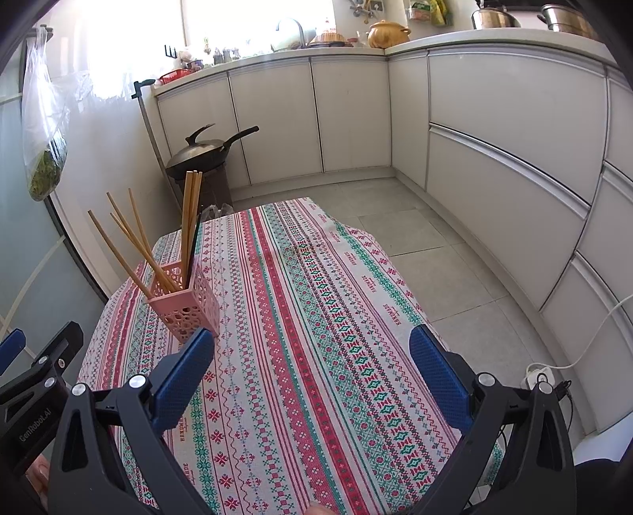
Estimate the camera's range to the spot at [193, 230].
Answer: 281 millimeters
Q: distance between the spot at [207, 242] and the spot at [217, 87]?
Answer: 927 millimeters
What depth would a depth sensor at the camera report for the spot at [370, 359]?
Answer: 280 millimeters
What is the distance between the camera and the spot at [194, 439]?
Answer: 210 millimeters
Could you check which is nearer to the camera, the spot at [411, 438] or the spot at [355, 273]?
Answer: the spot at [411, 438]
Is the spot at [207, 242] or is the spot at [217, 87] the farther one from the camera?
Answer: the spot at [217, 87]
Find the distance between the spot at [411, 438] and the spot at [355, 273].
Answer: 273 millimeters
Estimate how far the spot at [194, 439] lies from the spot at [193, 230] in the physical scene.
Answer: 263 millimeters
